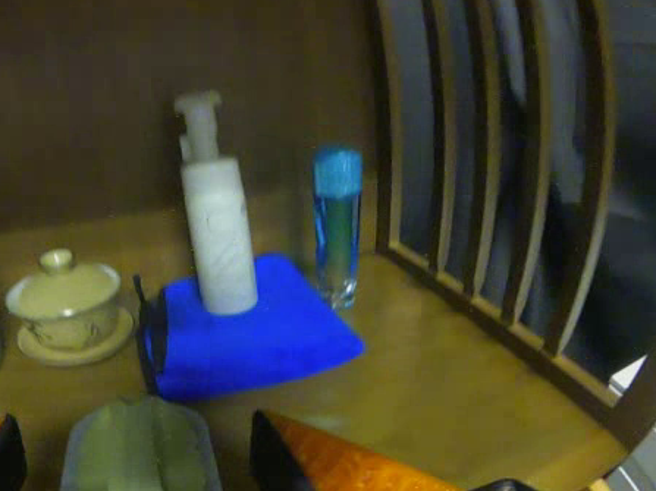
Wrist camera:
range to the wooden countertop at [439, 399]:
28 cm
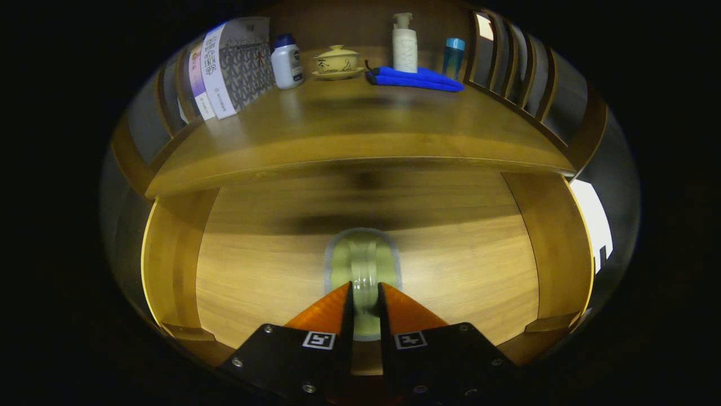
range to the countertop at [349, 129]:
13 cm
